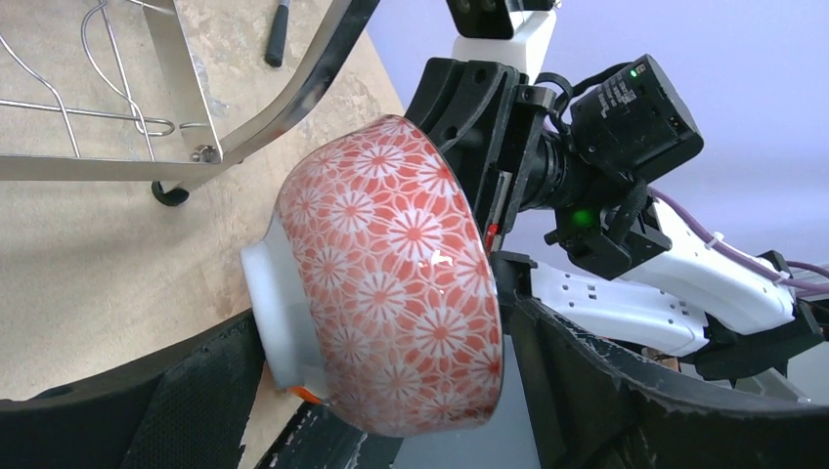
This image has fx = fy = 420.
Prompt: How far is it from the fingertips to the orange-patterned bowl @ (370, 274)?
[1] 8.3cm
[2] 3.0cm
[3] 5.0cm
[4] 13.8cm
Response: [3] 5.0cm

